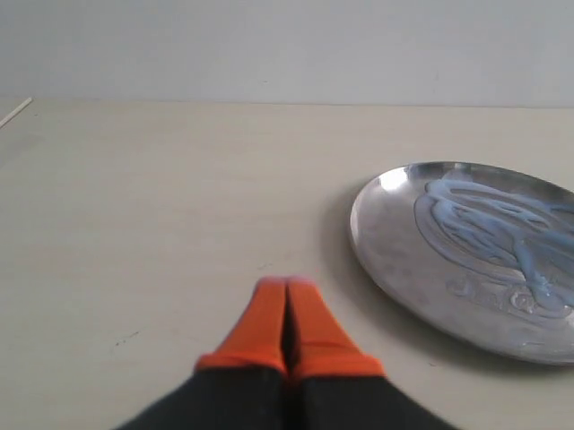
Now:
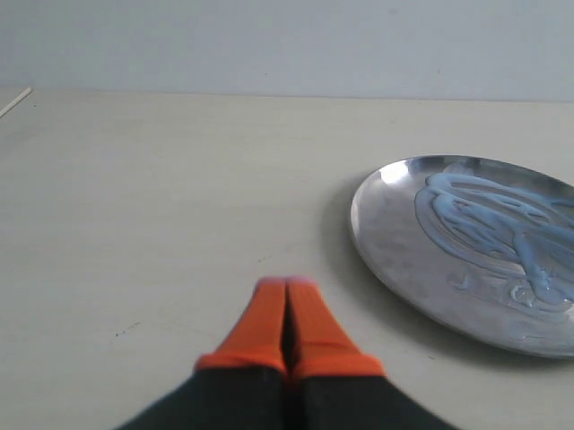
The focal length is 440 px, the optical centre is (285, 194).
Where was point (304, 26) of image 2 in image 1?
[303, 34]
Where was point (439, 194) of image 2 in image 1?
[438, 201]
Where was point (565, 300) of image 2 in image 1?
[565, 306]
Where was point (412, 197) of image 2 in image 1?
[411, 204]
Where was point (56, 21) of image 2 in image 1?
[58, 30]
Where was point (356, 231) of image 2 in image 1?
[356, 238]
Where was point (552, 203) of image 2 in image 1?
[552, 209]
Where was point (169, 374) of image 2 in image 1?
[169, 382]
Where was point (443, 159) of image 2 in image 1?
[442, 165]
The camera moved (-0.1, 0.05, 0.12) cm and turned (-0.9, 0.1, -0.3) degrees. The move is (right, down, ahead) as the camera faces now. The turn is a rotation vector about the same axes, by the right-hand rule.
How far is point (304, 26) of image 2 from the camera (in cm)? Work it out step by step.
In image 1: (303, 34)
Lens distortion: small
With the camera's turn undone = (303, 34) rotated by (0.9, -0.1, 0.3) degrees = (303, 26)
Parallax in x = 303 − 304 = -1 px, too small to triangulate
Estimated depth ≈ 59.9 cm
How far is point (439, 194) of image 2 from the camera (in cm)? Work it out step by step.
In image 1: (438, 201)
Lens distortion: small
With the camera's turn undone = (438, 201) rotated by (0.9, -0.1, 0.3) degrees = (437, 195)
Parallax in x = 437 − 439 = -2 px, too small to triangulate
Estimated depth ≈ 45.1 cm
